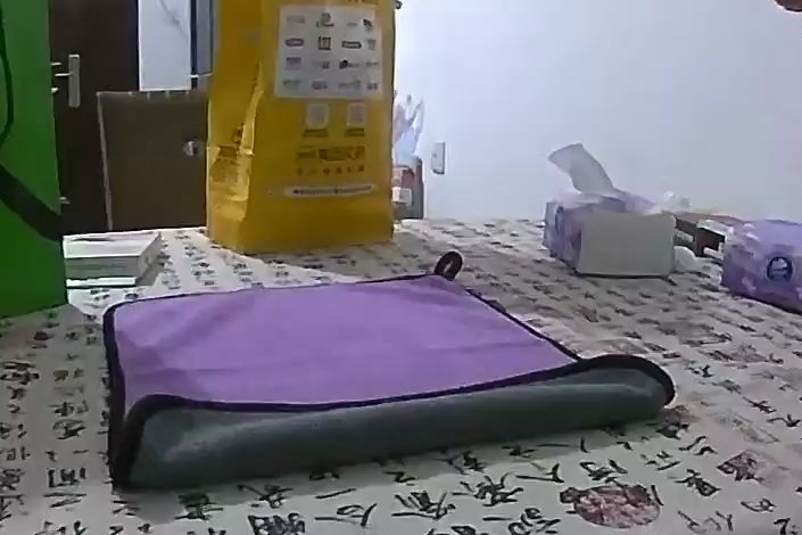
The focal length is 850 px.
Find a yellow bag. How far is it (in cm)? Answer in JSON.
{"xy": [299, 92], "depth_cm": 79.7}
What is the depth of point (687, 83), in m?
1.195
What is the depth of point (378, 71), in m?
0.828
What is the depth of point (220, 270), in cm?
79.3
